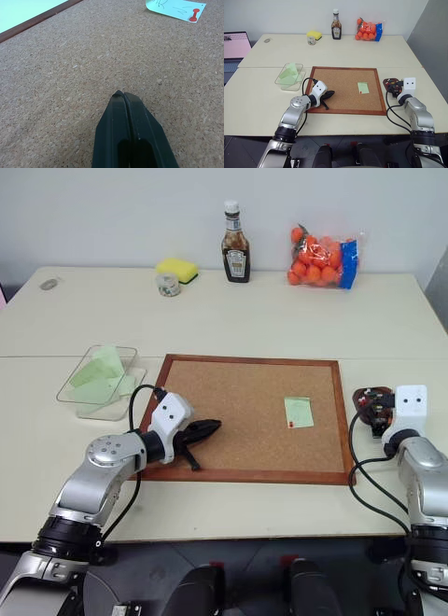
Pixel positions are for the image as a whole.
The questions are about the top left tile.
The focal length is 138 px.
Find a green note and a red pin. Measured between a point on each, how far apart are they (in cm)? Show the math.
Green note: pixel (175, 7), depth ~ 18.5 cm
Red pin: pixel (194, 14), depth ~ 17.1 cm
Offset in the image plane ~ 2.4 cm
Depth offset = 18.5 - 17.1 = 1.4 cm
Distance = sqrt(offset in the image plane**2 + depth offset**2) = sqrt(2.4**2 + 1.4**2) = 2.8 cm
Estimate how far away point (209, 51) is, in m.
0.13
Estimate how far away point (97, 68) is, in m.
0.13
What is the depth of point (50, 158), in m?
0.09
